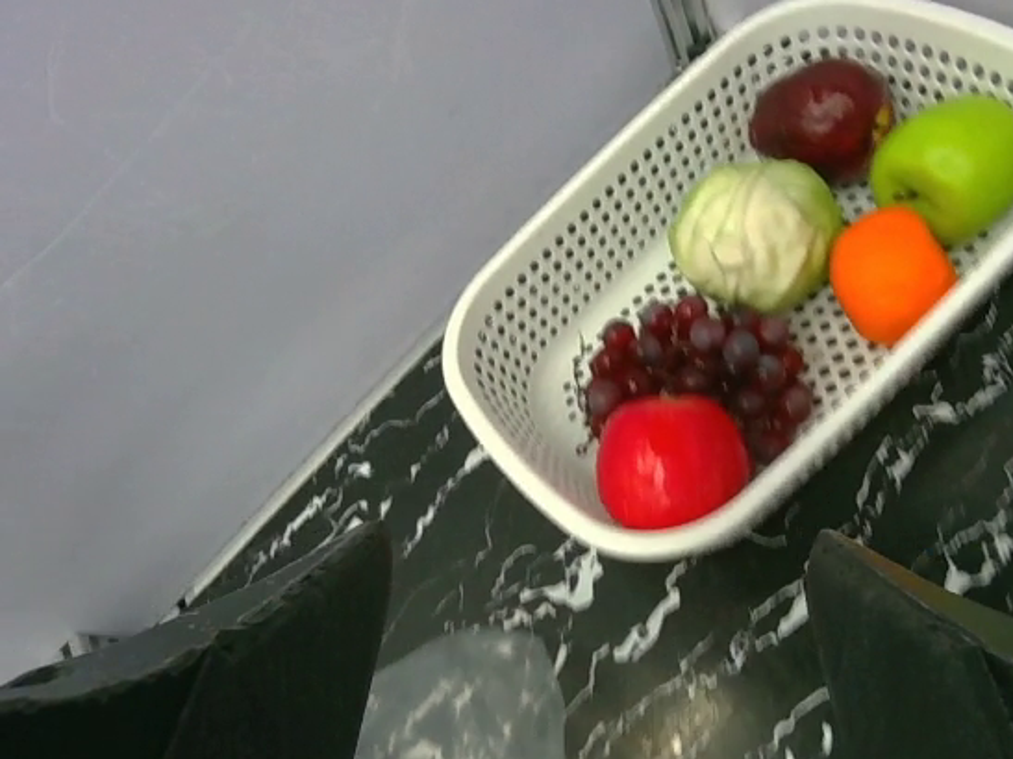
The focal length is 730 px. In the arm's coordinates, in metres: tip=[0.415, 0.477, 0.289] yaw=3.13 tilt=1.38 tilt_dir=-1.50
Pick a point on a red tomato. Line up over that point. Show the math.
Red tomato: at (673, 458)
Where the gripper would land: (791, 720)
Error right in the picture ≈ -0.028 m
Error up in the picture ≈ 0.109 m
Picture right, in the arm's axes = (cos(yaw), sin(yaw)) = (cos(3.13), sin(3.13)) = (-1.000, 0.012)
Picture up, in the arm's axes = (-sin(yaw), cos(yaw)) = (-0.012, -1.000)
Move = error right × picture right + error up × picture up = -0.028 × (-1.000, 0.012) + 0.109 × (-0.012, -1.000) = (0.027, -0.109) m
New position = tip + move = (0.415, 0.477) + (0.027, -0.109) = (0.442, 0.368) m
Distance to move = √(0.027² + (-0.109)²) = 0.112 m
Already lined up (within 0.02 m)? 0.112 ≥ 0.02, so no
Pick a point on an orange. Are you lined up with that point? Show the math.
Orange: at (891, 267)
Where the gripper would land: (791, 720)
Error right in the picture ≈ 0.089 m
Error up in the picture ≈ 0.206 m
Picture right, in the arm's axes = (cos(yaw), sin(yaw)) = (cos(3.13), sin(3.13)) = (-1.000, 0.012)
Picture up, in the arm's axes = (-sin(yaw), cos(yaw)) = (-0.012, -1.000)
Move = error right × picture right + error up × picture up = 0.089 × (-1.000, 0.012) + 0.206 × (-0.012, -1.000) = (-0.091, -0.205) m
New position = tip + move = (0.415, 0.477) + (-0.091, -0.205) = (0.324, 0.272) m
Distance to move = √((-0.091)² + (-0.205)²) = 0.224 m
Lined up (within 0.02 m)? 0.224 ≥ 0.02, so no
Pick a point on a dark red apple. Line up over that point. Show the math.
Dark red apple: at (825, 115)
Where the gripper would land: (791, 720)
Error right in the picture ≈ 0.073 m
Error up in the picture ≈ 0.327 m
Picture right, in the arm's axes = (cos(yaw), sin(yaw)) = (cos(3.13), sin(3.13)) = (-1.000, 0.012)
Picture up, in the arm's axes = (-sin(yaw), cos(yaw)) = (-0.012, -1.000)
Move = error right × picture right + error up × picture up = 0.073 × (-1.000, 0.012) + 0.327 × (-0.012, -1.000) = (-0.077, -0.326) m
New position = tip + move = (0.415, 0.477) + (-0.077, -0.326) = (0.338, 0.151) m
Distance to move = √((-0.077)² + (-0.326)²) = 0.335 m
Already lined up (within 0.02 m)? 0.335 ≥ 0.02, so no
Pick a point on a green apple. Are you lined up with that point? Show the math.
Green apple: at (952, 161)
Where the gripper would land: (791, 720)
Error right in the picture ≈ 0.129 m
Error up in the picture ≈ 0.259 m
Picture right, in the arm's axes = (cos(yaw), sin(yaw)) = (cos(3.13), sin(3.13)) = (-1.000, 0.012)
Picture up, in the arm's axes = (-sin(yaw), cos(yaw)) = (-0.012, -1.000)
Move = error right × picture right + error up × picture up = 0.129 × (-1.000, 0.012) + 0.259 × (-0.012, -1.000) = (-0.132, -0.257) m
New position = tip + move = (0.415, 0.477) + (-0.132, -0.257) = (0.283, 0.220) m
Distance to move = √((-0.132)² + (-0.257)²) = 0.289 m
Lined up (within 0.02 m)? 0.289 ≥ 0.02, so no
